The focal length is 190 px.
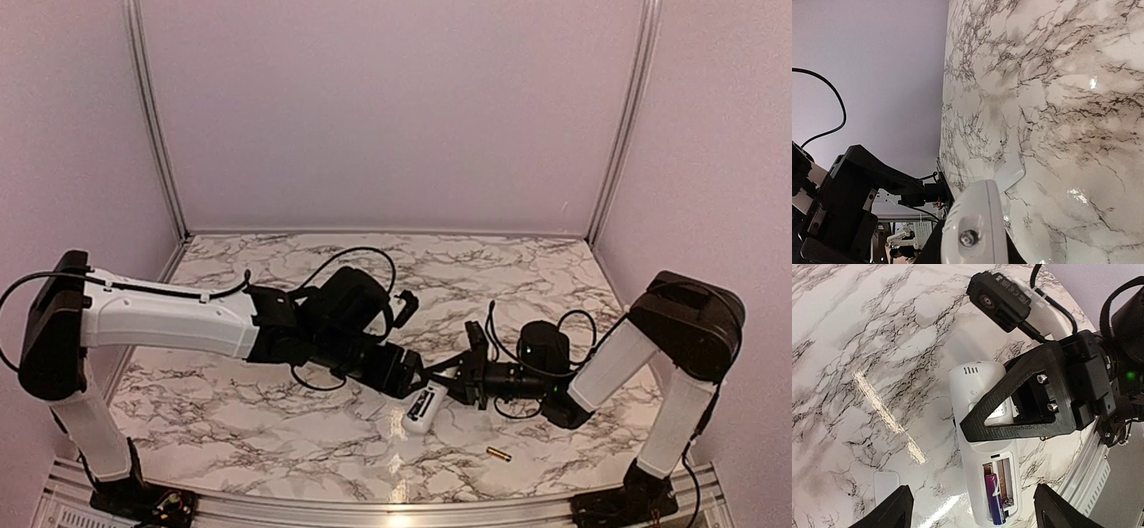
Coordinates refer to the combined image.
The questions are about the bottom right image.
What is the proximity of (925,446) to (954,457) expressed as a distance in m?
0.04

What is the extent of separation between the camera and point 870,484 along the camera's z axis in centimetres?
16.3

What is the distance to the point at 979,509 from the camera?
5.23 inches

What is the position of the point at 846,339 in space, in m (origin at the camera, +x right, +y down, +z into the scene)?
(-0.152, -0.074, 0.184)

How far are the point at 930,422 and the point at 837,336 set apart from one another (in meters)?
0.16

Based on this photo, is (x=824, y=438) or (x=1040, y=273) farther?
(x=1040, y=273)

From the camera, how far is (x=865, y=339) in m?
0.19

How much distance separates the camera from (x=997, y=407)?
4.75 inches

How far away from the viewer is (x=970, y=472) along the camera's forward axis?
13.2cm

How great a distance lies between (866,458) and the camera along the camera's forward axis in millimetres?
168

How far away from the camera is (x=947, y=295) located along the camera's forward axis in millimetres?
251

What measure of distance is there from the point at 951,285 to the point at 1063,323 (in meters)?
0.21

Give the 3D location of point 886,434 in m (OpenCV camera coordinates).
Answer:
(-0.090, 0.037, 0.182)

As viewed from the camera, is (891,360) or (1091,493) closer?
(891,360)

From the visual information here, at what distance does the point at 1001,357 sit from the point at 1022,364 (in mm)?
147

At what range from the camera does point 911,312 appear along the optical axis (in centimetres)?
22.4

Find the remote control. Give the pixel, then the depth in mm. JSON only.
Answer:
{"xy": [970, 388], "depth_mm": 127}

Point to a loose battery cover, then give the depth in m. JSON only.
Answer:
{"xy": [886, 484], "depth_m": 0.169}

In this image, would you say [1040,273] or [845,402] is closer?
[845,402]
